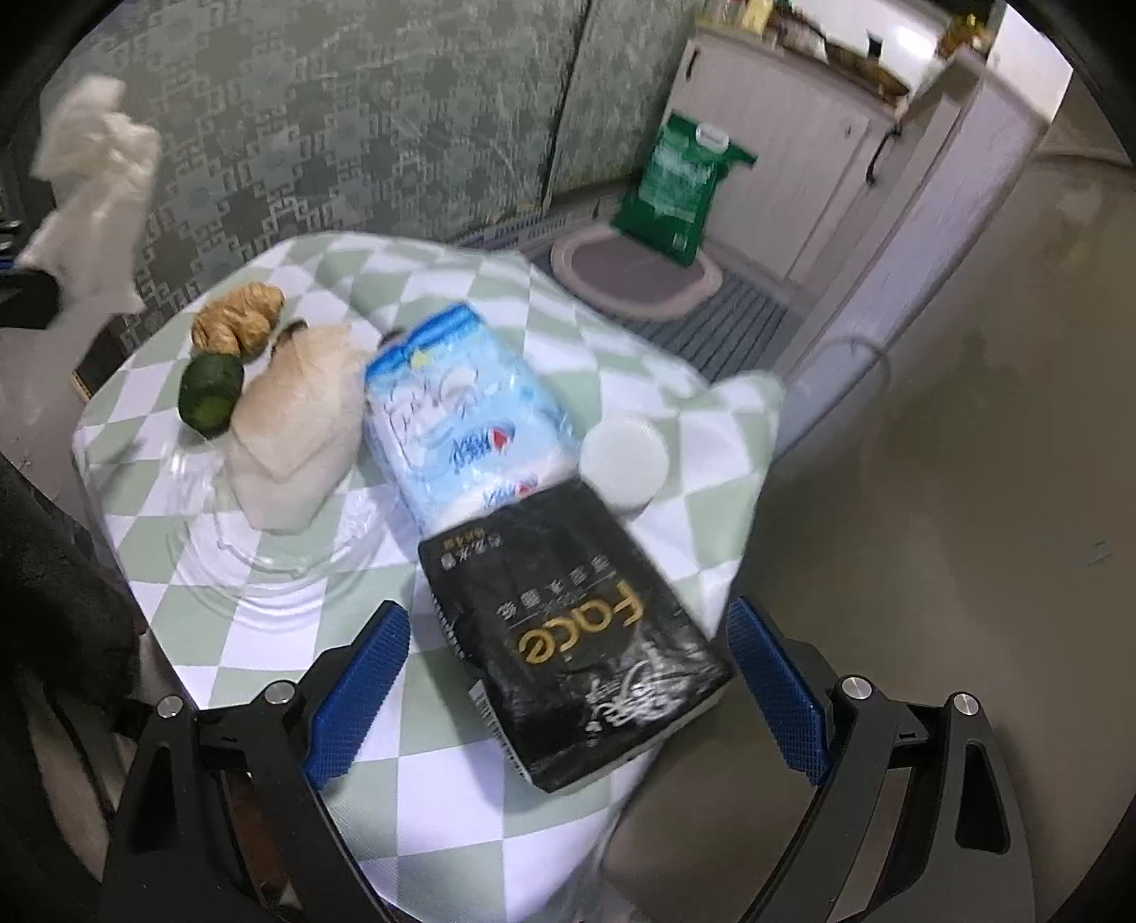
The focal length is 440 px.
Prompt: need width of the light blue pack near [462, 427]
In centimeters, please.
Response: 5.7 cm

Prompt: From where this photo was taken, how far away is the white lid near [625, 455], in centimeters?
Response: 14.2 cm

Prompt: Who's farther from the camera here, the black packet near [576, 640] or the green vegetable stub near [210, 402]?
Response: the green vegetable stub

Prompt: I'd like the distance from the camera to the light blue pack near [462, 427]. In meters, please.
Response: 0.127 m

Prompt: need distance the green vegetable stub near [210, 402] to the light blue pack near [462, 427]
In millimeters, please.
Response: 104 mm

